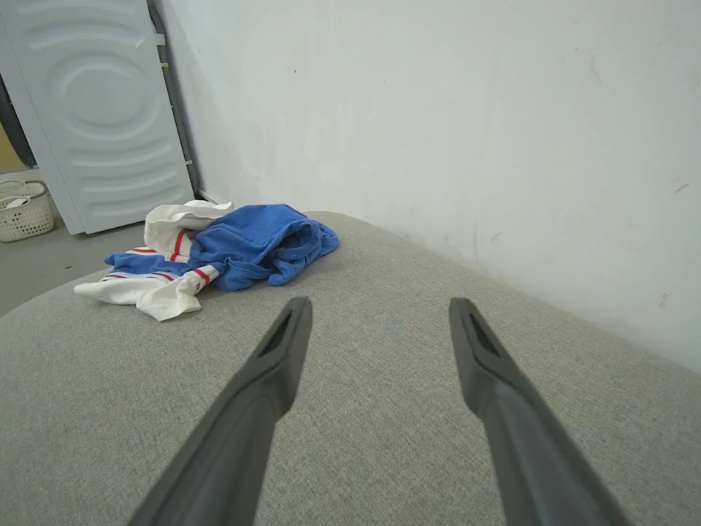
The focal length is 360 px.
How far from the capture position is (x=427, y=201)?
62.3cm

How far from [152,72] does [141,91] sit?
82 millimetres

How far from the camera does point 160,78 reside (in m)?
1.383

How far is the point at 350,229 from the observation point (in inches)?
21.94

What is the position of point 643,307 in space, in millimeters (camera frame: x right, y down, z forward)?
(345, 52, 393)

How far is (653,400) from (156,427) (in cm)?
36.0

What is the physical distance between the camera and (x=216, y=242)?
389mm

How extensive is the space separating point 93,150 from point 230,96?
0.610 meters

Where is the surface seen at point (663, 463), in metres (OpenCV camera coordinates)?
(0.194, 0.125, 0.203)

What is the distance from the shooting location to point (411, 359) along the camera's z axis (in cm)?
28.9

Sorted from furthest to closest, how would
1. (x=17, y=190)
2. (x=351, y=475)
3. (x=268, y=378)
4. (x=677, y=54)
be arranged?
(x=17, y=190) → (x=677, y=54) → (x=351, y=475) → (x=268, y=378)

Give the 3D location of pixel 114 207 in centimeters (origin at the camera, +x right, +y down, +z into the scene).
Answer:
(-91.2, -21.4, 146.2)

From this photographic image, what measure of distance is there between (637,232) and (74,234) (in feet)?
5.642

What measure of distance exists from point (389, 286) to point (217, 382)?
19.1 centimetres

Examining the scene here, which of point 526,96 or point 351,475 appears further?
point 526,96

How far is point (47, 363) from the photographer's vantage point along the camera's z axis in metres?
0.334

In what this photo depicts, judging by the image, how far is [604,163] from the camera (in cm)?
38.1

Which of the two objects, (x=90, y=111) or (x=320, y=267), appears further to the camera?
(x=90, y=111)

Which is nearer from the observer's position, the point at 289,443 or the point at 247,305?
the point at 289,443

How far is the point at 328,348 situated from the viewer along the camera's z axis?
0.997 ft

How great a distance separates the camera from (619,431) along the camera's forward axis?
22.4 centimetres

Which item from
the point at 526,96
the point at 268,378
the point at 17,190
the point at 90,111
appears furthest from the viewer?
the point at 17,190

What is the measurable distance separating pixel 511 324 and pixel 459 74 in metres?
0.362
